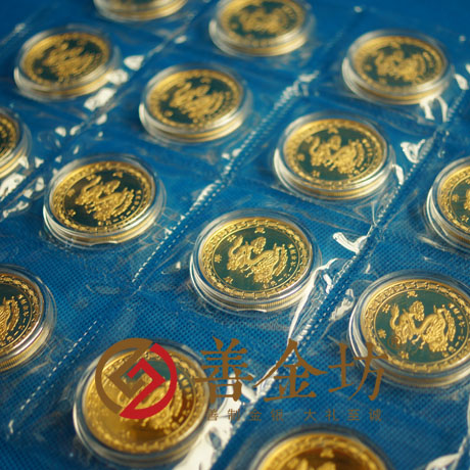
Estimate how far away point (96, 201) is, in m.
0.309
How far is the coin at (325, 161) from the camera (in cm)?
32.3
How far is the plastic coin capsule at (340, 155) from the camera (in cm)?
32.3
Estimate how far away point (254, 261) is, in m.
0.281
